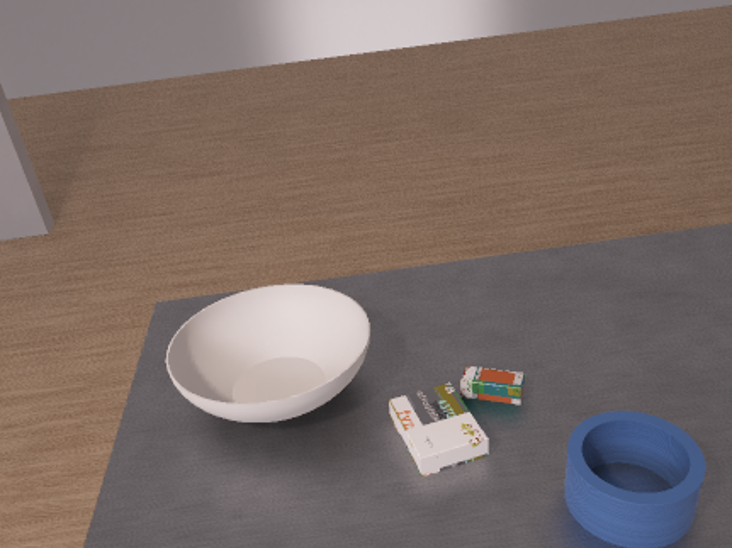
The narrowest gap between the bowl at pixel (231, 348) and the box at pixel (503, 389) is 9.3 cm.
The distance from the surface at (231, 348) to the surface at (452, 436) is 27.2 cm.
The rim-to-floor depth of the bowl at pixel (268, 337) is 6.0 cm.
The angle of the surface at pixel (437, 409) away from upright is 90°.
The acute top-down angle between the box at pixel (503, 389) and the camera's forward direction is 68°.
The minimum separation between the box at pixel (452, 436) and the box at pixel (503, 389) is 1.1 cm.
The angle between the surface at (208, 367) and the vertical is 48°.
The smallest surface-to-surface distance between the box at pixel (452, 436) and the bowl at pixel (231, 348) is 3.9 cm.
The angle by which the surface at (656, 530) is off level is 90°.
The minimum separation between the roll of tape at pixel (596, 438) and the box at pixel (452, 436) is 6.7 cm.
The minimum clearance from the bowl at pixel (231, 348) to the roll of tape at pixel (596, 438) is 19.6 cm.
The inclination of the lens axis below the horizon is 30°.
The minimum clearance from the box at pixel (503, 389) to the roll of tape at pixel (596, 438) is 8.5 cm.
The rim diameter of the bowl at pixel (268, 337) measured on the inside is 19.4 cm.
